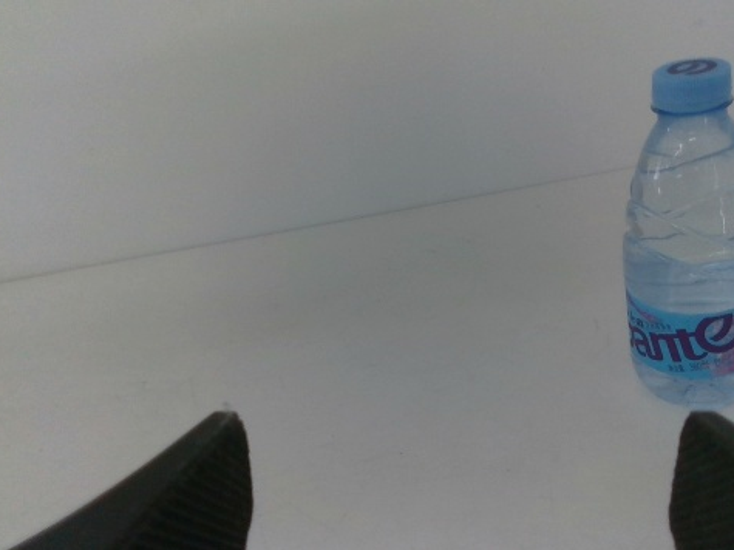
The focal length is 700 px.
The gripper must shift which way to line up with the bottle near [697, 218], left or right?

right

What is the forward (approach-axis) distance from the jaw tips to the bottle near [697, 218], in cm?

18.8

